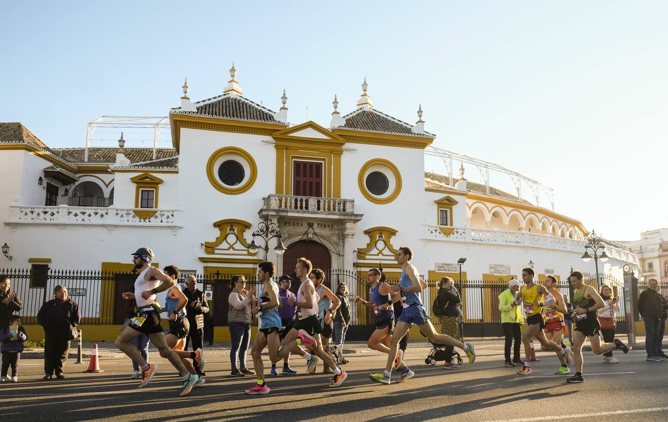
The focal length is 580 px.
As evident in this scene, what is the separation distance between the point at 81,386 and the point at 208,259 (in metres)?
18.1

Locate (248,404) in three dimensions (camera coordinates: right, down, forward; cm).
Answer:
(-102, 232, 690)

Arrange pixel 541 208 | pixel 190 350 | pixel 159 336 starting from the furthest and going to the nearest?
pixel 541 208
pixel 190 350
pixel 159 336

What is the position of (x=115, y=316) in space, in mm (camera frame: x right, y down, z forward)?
(-9493, 4578, 25047)

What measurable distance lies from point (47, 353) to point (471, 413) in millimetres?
7113

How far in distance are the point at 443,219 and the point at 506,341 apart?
71.1ft

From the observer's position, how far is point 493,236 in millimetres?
31422

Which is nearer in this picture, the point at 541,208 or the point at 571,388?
the point at 571,388

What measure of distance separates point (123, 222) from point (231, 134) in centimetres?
660

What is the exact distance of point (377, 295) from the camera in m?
10.0

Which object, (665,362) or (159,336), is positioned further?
(665,362)

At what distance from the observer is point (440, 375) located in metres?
9.93

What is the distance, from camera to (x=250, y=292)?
9484 millimetres

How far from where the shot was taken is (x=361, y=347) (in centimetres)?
1836

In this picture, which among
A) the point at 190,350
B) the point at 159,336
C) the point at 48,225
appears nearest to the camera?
the point at 159,336

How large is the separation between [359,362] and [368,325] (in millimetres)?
9003

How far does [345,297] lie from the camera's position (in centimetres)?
1252

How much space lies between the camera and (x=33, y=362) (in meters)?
13.2

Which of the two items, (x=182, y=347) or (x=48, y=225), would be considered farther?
(x=48, y=225)

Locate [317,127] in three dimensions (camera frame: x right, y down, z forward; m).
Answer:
(-0.83, -4.27, 29.38)

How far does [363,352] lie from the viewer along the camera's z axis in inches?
664

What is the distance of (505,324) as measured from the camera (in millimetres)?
11828

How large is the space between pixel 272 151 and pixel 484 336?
1338 centimetres
